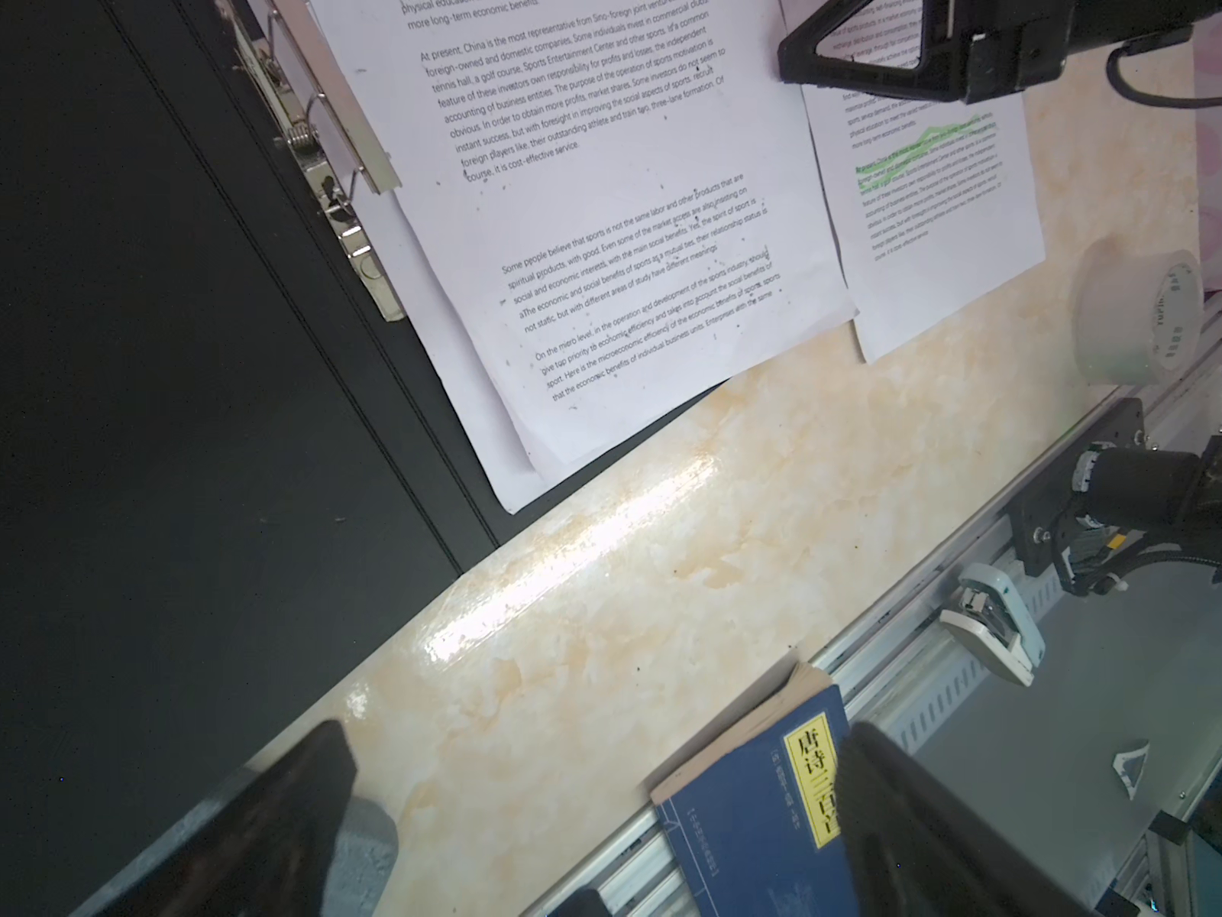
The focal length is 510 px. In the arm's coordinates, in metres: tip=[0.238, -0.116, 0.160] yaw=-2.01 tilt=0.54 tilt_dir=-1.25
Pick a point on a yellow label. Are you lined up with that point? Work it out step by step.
Yellow label: pixel (813, 772)
Spot straight below the gripper: (450, 546)
Gap right in the picture ≈ 0.213 m
Gap up in the picture ≈ -0.155 m
Picture right, in the arm's axes = (cos(yaw), sin(yaw)) = (cos(-2.01), sin(-2.01)) = (-0.425, -0.905)
Picture up, in the arm's axes = (-sin(yaw), cos(yaw)) = (0.905, -0.425)
Move = gap right × picture right + gap up × picture up = 0.213 × (-0.425, -0.905) + (-0.155) × (0.905, -0.425) = (-0.231, -0.127) m
Goal = tip + move = (0.238, -0.116) + (-0.231, -0.127) = (0.007, -0.243) m
Length of the move = √((-0.231)² + (-0.127)²) = 0.264 m
Lined up (within 0.02 m)? 0.264 ≥ 0.02, so no
